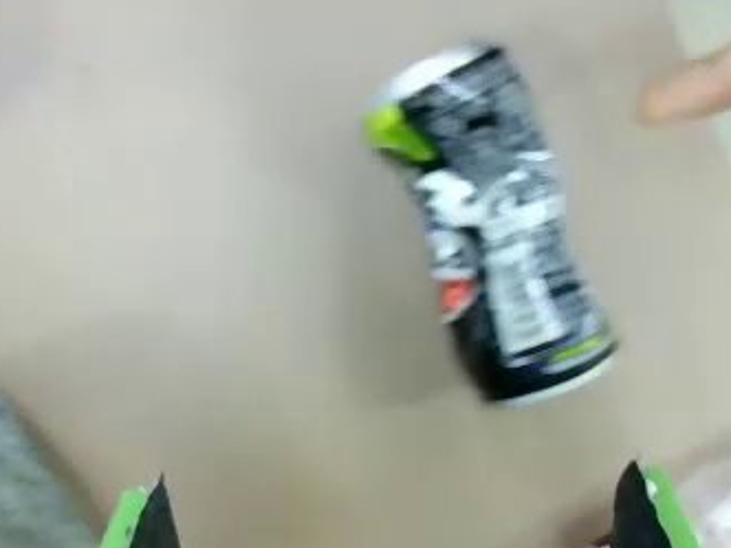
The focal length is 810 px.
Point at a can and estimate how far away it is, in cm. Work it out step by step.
Position in the image: (454, 122)
Endpoints: (427, 60), (561, 393)
Size in the image = sqrt((561 - 427)^2 + (393 - 60)^2) = 359 px
Physical size: about 10.8 cm
Distance from the camera = focal length * physical size / size in the image = 810 * 10.8 / 359 = 24.4 cm
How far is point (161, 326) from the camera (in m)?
0.276
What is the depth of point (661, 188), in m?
0.284
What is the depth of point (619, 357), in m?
0.289
